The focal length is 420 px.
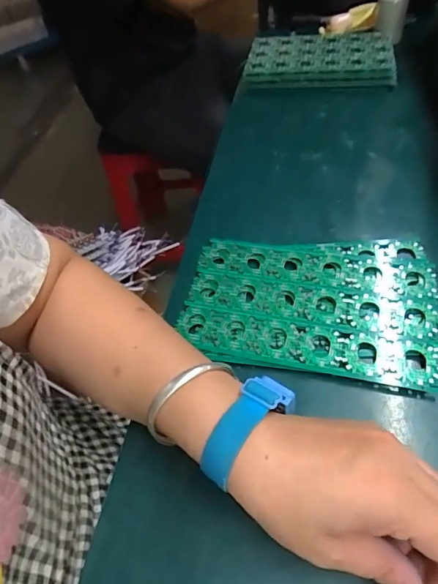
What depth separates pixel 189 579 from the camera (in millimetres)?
244

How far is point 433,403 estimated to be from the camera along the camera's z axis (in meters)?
0.295

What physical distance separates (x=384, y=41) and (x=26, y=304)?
2.127 feet

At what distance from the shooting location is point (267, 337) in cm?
33.6

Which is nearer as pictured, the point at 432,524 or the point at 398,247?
the point at 432,524

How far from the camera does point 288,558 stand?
0.243m

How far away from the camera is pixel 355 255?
38.0 cm

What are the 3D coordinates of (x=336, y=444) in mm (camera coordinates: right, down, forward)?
(59, 76, 207)

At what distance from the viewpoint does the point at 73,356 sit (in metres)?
0.277

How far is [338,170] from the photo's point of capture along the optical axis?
1.434ft

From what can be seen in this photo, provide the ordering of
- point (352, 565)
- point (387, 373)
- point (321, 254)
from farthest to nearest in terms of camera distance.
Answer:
1. point (321, 254)
2. point (387, 373)
3. point (352, 565)

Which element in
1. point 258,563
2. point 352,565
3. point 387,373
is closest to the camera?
point 352,565

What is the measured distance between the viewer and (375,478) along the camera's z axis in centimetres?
18.9

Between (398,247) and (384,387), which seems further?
(398,247)

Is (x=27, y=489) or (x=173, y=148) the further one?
(x=173, y=148)

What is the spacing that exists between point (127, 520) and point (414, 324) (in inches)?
9.94

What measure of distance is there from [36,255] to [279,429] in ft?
0.632

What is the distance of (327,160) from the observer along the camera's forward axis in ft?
1.501

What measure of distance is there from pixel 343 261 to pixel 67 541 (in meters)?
0.297

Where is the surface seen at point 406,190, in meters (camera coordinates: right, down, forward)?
(0.191, -0.103, 0.422)

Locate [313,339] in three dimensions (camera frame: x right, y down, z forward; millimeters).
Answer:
(75, 37, 330)

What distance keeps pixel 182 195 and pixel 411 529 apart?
1461 mm

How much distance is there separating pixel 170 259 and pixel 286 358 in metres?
0.719
